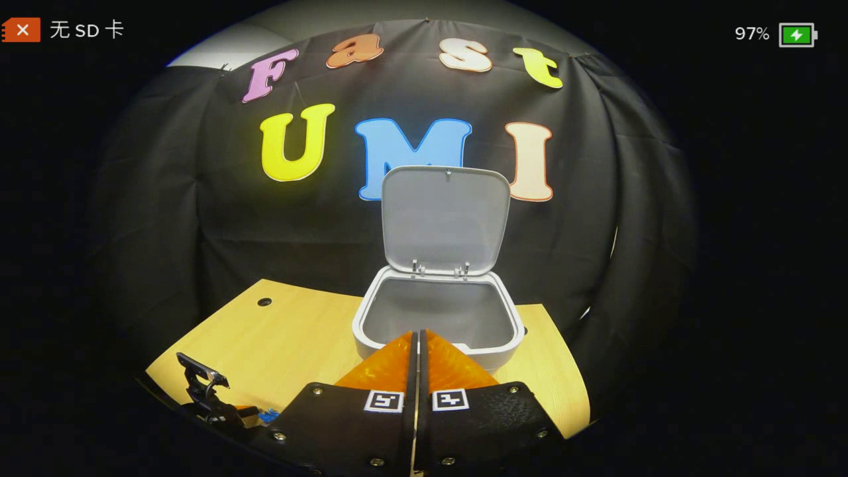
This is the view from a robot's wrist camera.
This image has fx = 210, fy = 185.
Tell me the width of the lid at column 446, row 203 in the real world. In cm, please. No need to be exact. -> About 19 cm, judging by the image.
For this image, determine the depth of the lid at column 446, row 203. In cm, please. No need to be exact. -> I'd estimate 30 cm.
